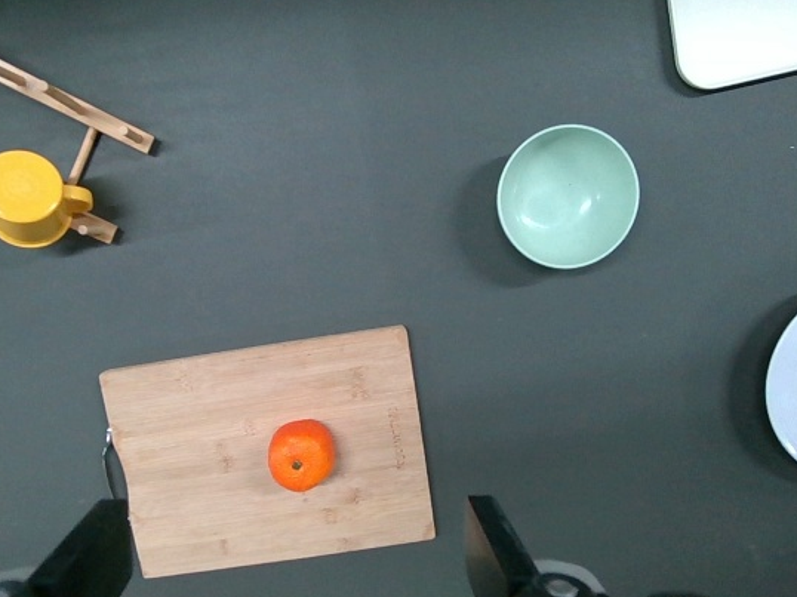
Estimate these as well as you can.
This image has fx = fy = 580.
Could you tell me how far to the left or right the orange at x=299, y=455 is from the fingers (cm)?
left 2.6 cm
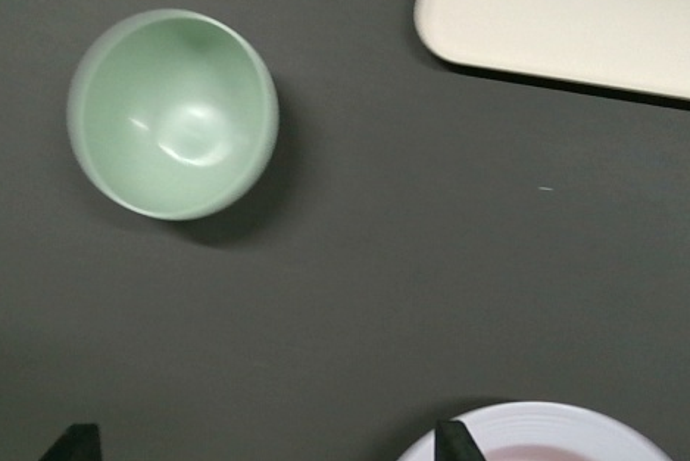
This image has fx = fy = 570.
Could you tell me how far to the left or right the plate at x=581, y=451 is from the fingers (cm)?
right 19.1 cm
